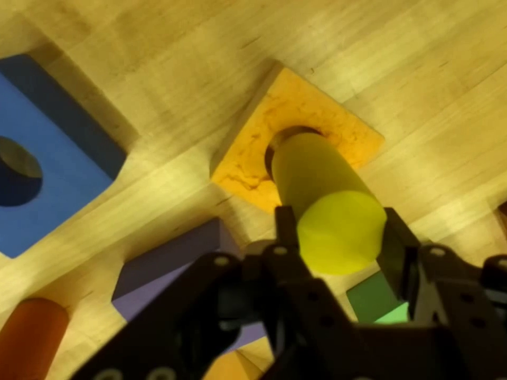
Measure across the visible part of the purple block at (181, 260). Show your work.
Physical size ≈ 8.0 cm
Edges: (112, 301), (229, 232)
Size in pixels = √((229 - 112)² + (301 - 232)²) = 136 px
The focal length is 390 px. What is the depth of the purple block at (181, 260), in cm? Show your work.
Depth = focal length · physical size / size in pixels = 390 · 8.0 / 136 = 22.9 cm
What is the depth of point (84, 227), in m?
0.246
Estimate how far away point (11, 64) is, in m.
0.181
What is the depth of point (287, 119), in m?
0.209
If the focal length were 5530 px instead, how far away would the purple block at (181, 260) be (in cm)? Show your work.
Depth = focal length · physical size / size in pixels = 5530 · 8.0 / 136 = 325.3 cm
